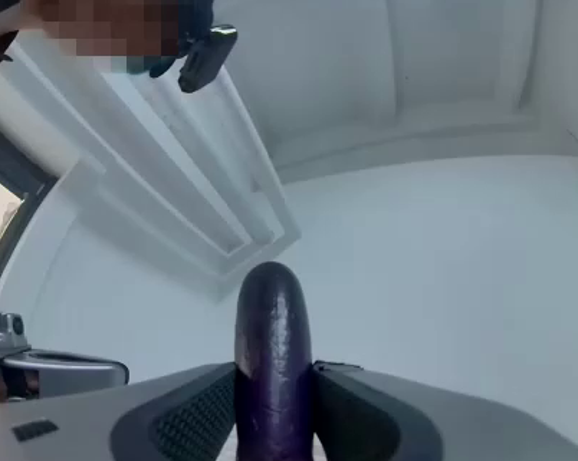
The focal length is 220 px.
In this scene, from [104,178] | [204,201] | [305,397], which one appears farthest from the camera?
[204,201]

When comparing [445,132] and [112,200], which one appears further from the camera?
[445,132]

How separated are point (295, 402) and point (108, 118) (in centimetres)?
114.4

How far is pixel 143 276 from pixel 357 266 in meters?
1.08

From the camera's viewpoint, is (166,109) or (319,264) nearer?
(166,109)

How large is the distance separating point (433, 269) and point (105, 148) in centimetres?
164.8

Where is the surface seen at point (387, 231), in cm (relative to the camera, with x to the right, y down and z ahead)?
(57.5, 0.0, 122.1)

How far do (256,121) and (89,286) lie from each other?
2.11m

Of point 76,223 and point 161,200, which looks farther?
point 161,200

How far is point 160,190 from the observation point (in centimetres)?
103.9

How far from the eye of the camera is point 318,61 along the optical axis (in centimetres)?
168.8

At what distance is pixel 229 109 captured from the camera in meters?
0.75

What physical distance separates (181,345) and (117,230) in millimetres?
648

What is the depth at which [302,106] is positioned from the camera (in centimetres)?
205.0

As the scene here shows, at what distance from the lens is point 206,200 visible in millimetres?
1184

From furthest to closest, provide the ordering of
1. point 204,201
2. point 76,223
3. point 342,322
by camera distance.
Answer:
point 204,201 → point 342,322 → point 76,223

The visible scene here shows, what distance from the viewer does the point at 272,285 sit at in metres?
0.12

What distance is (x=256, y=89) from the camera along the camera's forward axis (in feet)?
6.26

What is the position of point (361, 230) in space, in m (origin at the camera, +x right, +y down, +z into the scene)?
(0.436, -0.005, 1.281)

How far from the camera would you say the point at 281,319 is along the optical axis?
107 millimetres

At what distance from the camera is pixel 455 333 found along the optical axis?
811 millimetres

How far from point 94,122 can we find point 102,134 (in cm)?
6.6

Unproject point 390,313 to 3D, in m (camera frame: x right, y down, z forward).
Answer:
(0.503, 0.398, 0.967)
